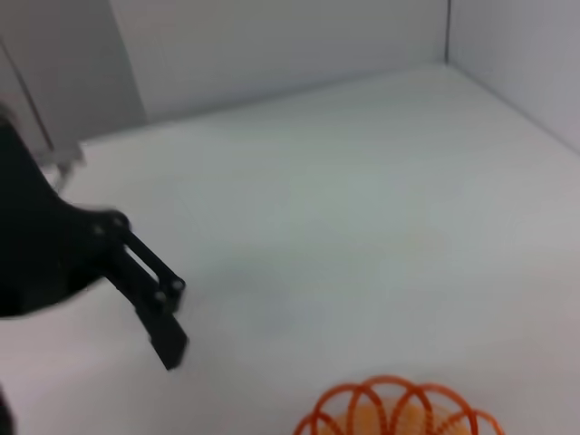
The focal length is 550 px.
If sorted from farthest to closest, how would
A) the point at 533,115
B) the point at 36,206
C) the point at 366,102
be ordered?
the point at 366,102 → the point at 533,115 → the point at 36,206

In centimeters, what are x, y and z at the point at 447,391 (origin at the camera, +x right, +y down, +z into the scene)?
(9.1, 10.4, 33.3)

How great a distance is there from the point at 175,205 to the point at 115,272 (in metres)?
0.291

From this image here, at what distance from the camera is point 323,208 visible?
0.499 m

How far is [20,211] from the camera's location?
219 mm

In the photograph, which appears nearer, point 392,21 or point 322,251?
point 322,251

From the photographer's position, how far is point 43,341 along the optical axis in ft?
1.352

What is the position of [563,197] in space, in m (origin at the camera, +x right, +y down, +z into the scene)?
(0.227, -0.019, 0.472)

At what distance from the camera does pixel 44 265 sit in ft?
0.739

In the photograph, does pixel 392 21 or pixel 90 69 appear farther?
pixel 90 69

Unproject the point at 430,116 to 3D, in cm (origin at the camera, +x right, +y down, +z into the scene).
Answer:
(14.8, -11.3, 60.8)

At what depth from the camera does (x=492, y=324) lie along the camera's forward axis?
1.229ft

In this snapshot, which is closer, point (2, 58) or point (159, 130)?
point (159, 130)

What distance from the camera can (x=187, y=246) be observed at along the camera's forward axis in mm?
481

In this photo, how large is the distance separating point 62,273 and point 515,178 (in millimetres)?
404

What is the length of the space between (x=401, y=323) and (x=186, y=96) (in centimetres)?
42.0

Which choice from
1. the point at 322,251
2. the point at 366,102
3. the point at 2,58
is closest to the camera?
the point at 322,251

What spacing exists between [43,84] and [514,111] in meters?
0.724

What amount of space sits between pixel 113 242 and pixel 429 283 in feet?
0.815

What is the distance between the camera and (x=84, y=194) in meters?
0.566

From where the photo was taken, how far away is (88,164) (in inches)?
24.15

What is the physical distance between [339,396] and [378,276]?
0.116 meters

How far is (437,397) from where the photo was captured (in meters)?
0.327
